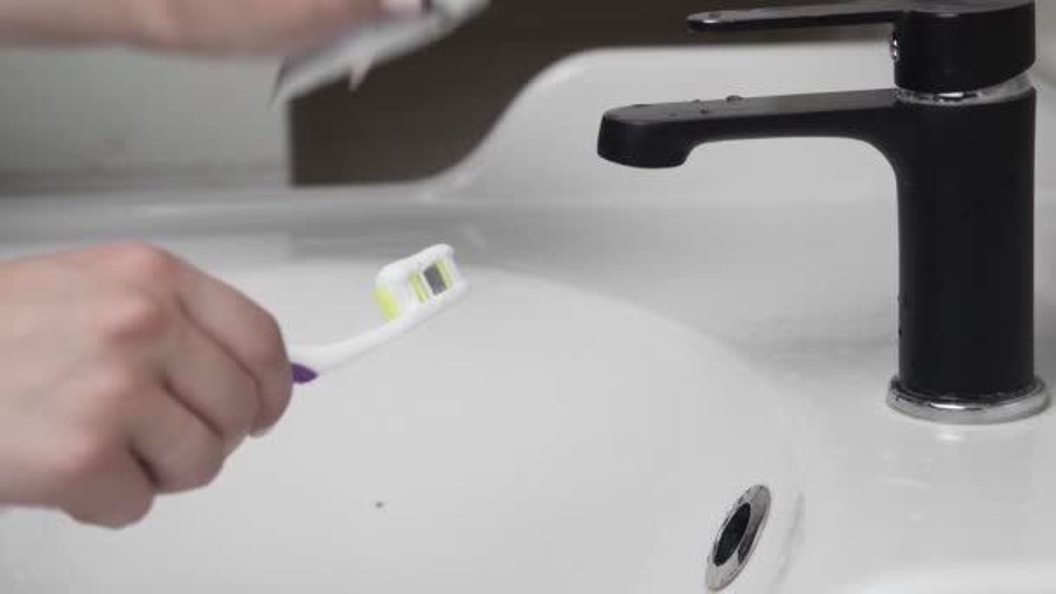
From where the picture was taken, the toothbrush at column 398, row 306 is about 33.2 in away.
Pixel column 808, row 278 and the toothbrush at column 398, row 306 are 10.4 in apart.
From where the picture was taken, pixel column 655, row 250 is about 43.9 in away.
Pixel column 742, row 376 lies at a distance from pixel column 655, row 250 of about 6.9 in.
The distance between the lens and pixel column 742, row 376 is 37.4 in.
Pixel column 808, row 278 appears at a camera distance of 41.3 in.
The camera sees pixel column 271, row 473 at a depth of 41.8 in.
